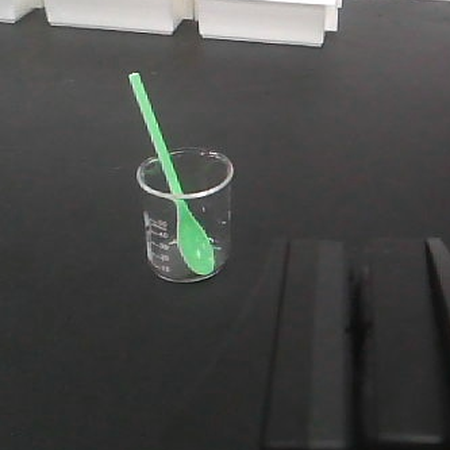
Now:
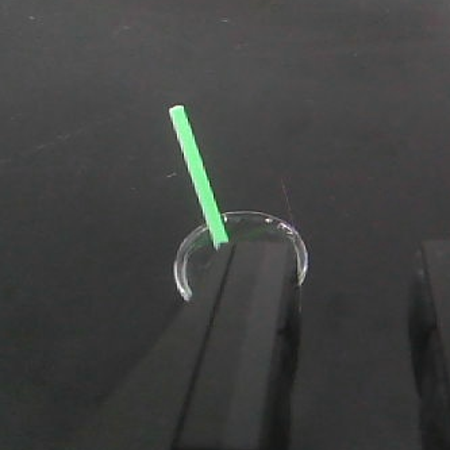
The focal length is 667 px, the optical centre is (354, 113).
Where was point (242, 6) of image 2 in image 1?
[168, 64]
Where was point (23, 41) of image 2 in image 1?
out of view
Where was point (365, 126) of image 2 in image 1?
[273, 132]
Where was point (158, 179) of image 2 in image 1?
[108, 170]
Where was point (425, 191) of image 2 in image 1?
[321, 167]
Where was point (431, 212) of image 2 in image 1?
[327, 178]
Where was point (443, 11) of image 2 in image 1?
[332, 62]
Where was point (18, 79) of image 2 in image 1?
out of view
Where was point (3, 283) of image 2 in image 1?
out of view
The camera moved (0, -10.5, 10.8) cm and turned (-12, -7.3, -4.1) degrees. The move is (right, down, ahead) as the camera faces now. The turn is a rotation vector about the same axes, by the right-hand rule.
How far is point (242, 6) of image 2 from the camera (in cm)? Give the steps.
Match in image 1: (168, 64)
Lens distortion: small
With the camera's turn undone = (168, 64) rotated by (12, 7.3, 4.1) degrees = (261, -88)
Disparity in y = -88 - 6 = -94 px
Pixels from centre = -88 - 113 = -201 px
Depth = (focal length × move down - pixels from centre × move ahead) / disparity = (667 × (-10.5) - (-201) × 10.8) / (-94) = (-7003.5 - (-2170.8)) / (-94) = -4832.7 / (-94) = 51.4 cm
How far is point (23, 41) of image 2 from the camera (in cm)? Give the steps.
Match in image 1: out of view, so can't triangulate
Depth ≈ 46.1 cm
